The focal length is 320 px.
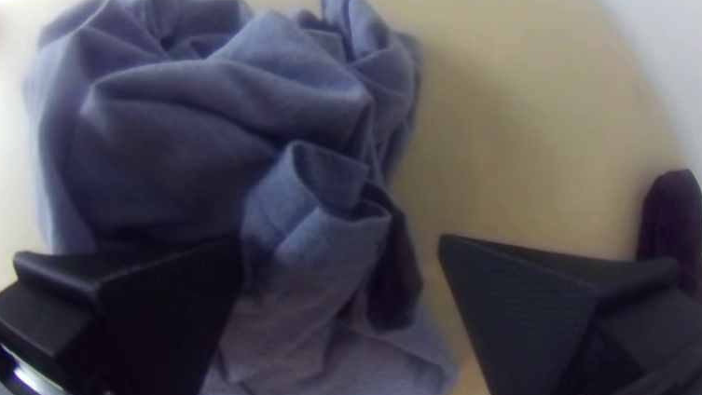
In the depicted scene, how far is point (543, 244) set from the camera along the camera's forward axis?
19.7cm

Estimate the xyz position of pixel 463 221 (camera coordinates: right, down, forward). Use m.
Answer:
(0.070, 0.016, 0.191)

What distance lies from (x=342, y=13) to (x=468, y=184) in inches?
4.98

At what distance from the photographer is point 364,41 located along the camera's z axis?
4.99 inches

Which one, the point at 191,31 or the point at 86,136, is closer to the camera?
the point at 86,136

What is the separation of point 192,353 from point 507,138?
0.213 meters

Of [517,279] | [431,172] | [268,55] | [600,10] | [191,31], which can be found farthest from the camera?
[600,10]

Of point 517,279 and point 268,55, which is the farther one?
point 268,55

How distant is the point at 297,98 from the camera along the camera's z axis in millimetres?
95

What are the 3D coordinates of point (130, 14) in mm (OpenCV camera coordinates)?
(-92, -73, 93)

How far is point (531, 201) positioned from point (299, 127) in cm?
17.6

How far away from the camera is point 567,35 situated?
217mm

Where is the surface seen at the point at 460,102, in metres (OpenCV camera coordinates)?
(0.072, -0.061, 0.196)

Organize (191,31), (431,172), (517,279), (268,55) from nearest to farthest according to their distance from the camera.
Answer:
1. (517,279)
2. (268,55)
3. (191,31)
4. (431,172)

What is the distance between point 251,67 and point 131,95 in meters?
0.039

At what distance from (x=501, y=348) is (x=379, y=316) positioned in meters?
0.054

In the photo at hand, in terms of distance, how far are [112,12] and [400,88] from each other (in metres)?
0.128

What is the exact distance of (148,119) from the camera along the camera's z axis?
0.078m

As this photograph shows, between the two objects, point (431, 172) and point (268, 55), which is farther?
point (431, 172)

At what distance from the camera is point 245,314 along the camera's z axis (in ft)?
0.326

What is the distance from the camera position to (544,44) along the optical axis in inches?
8.33

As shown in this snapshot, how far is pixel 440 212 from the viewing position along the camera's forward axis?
190 millimetres

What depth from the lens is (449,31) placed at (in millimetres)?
200
